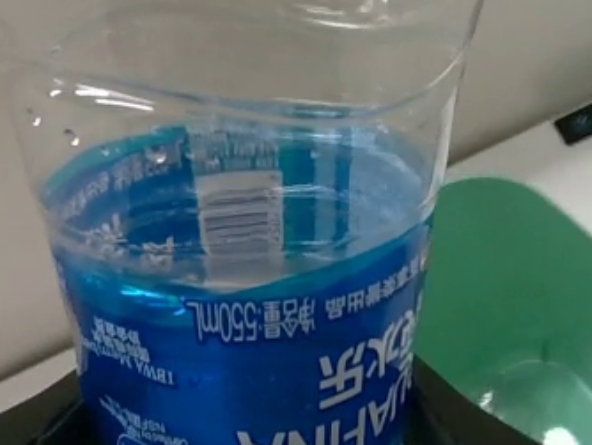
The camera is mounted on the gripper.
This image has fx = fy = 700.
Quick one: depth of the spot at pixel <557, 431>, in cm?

About 49.7 cm

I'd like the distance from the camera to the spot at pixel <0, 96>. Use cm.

About 49.7 cm

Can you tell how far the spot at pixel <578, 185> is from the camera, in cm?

About 61.0 cm

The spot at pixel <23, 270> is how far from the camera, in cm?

About 66.3 cm

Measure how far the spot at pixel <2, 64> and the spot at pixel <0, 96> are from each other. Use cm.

About 2.9 cm

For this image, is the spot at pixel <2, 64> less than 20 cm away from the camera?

No

